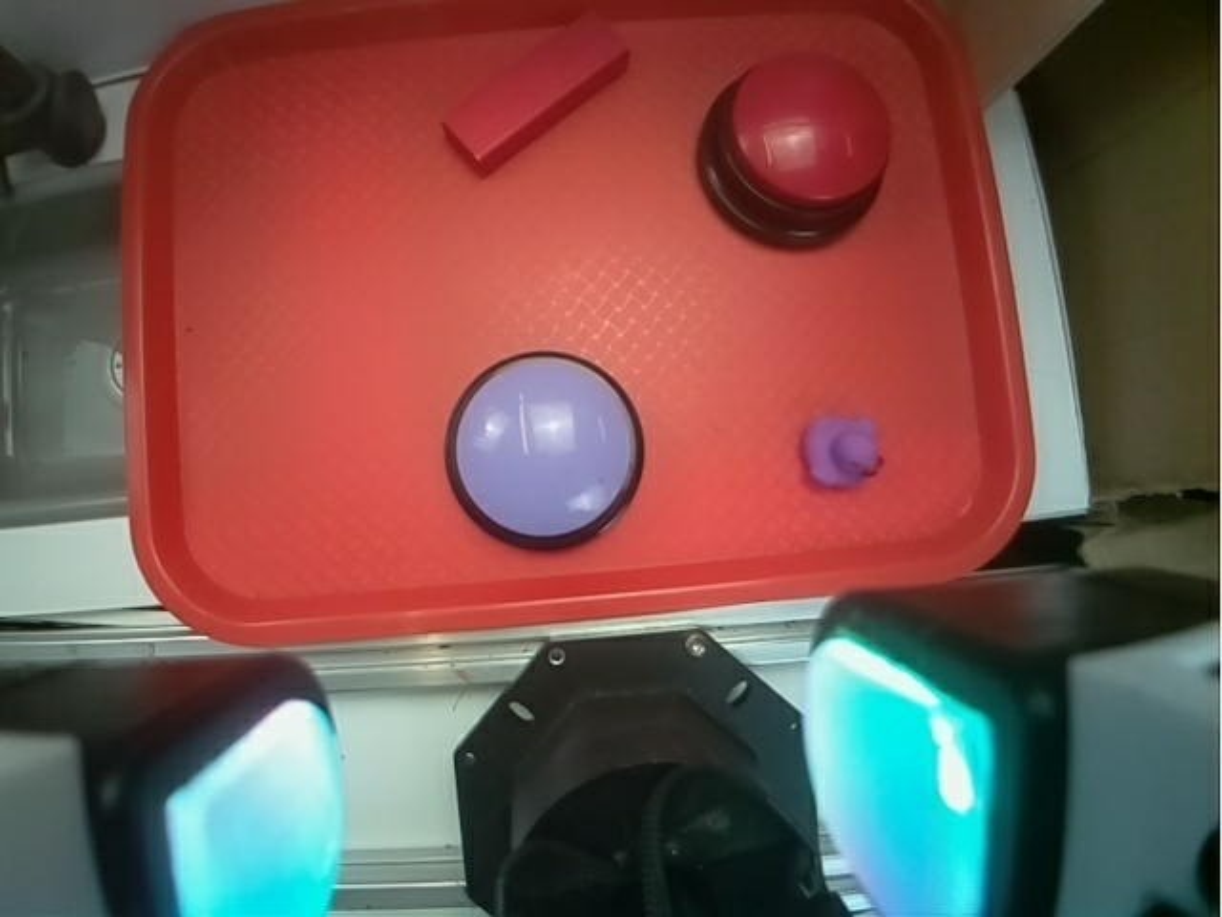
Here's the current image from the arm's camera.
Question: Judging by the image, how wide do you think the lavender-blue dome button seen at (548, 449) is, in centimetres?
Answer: 8.1

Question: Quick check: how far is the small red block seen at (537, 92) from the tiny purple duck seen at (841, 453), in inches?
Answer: 8.7

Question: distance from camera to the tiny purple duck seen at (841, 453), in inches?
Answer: 11.2

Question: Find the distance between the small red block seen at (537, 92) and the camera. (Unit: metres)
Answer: 0.291

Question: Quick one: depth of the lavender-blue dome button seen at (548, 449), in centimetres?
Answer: 26.3

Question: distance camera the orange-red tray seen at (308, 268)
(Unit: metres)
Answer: 0.298

